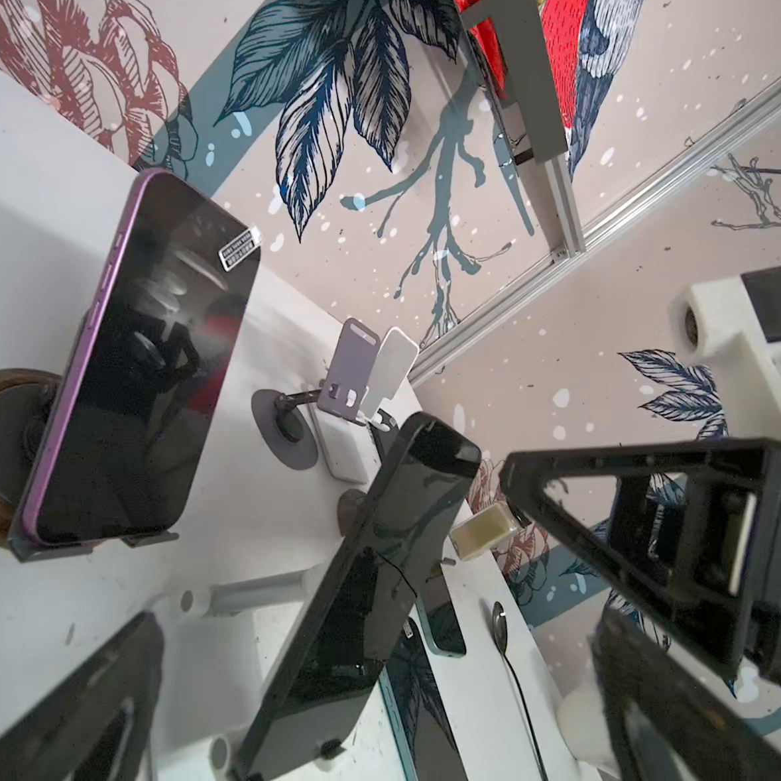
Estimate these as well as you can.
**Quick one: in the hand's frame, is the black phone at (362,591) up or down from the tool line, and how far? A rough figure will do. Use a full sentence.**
The up/down move of the end effector in its own frame that lines it up with the black phone at (362,591) is 6 cm down.

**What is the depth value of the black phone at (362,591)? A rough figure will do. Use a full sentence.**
From the lens, the black phone at (362,591) is about 18 cm away.

